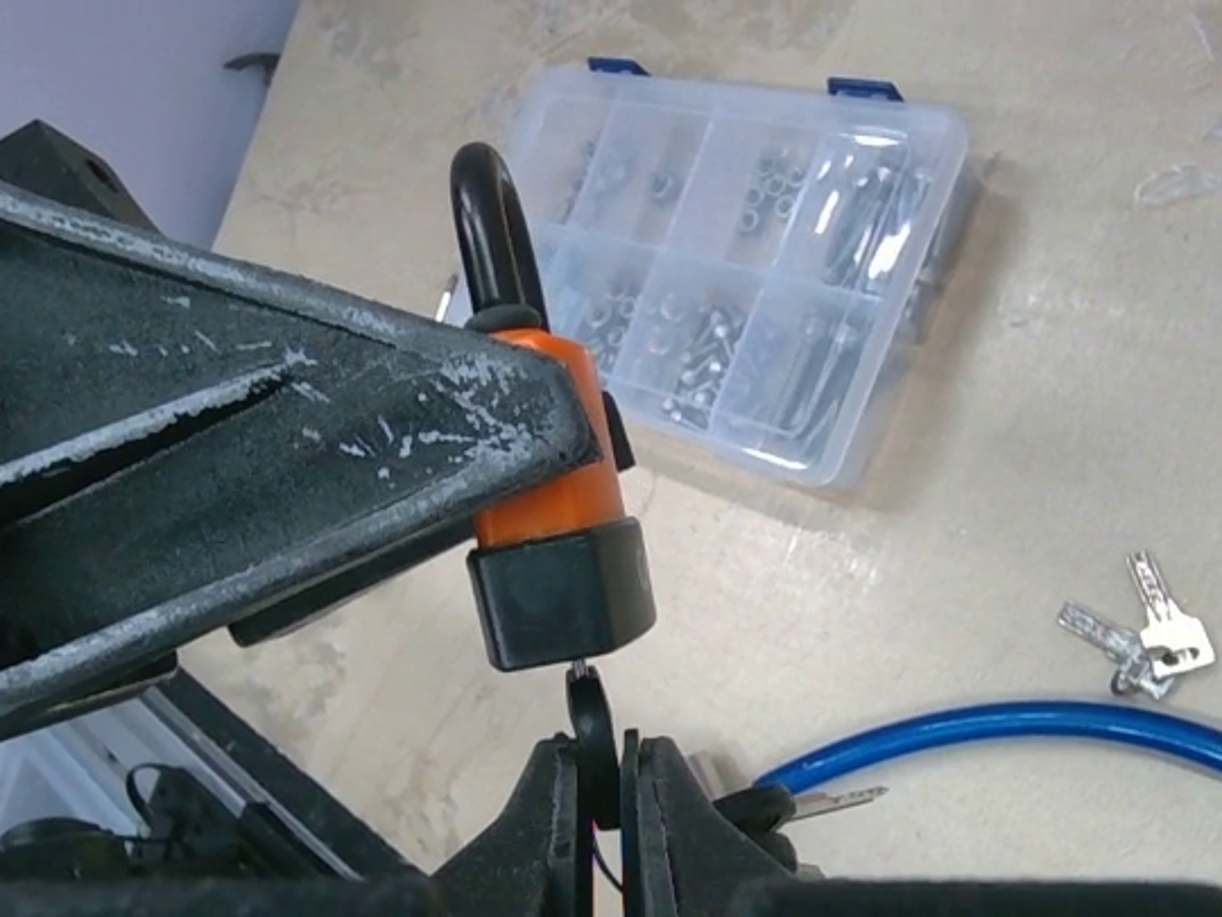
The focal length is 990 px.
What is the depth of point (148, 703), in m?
0.604
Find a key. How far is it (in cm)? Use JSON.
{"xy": [1177, 644], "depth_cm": 30.6}
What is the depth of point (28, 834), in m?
0.432
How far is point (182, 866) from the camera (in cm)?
50.7
